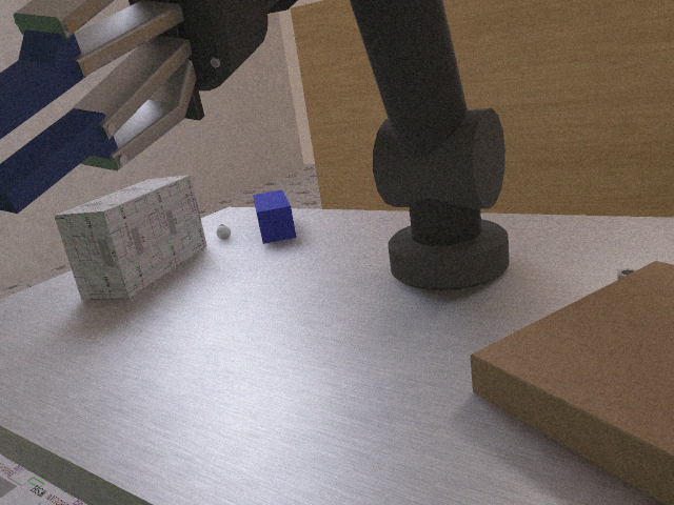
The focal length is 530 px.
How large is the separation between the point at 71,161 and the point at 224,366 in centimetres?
23.1

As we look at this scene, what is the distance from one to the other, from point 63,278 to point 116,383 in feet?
1.082

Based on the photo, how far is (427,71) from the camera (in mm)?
399

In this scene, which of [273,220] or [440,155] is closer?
[440,155]

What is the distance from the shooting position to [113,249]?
0.545 meters

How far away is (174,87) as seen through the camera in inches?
10.28

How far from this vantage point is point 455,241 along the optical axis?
474 mm

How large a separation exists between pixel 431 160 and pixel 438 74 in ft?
0.231

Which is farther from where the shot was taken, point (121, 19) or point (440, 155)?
point (440, 155)

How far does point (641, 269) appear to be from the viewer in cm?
38.9

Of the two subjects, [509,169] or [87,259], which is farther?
[509,169]

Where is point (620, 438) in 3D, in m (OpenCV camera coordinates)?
(0.127, 0.083, 0.239)

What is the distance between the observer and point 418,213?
1.572 ft

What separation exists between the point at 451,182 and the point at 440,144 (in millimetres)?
32

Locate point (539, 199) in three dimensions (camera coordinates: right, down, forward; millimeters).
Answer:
(343, -90, 904)

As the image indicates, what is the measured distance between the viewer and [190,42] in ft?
0.858

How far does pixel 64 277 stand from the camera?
0.673 metres

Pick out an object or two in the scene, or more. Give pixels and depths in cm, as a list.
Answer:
- box [132,237]: 57.0 cm
- block [274,216]: 67.5 cm
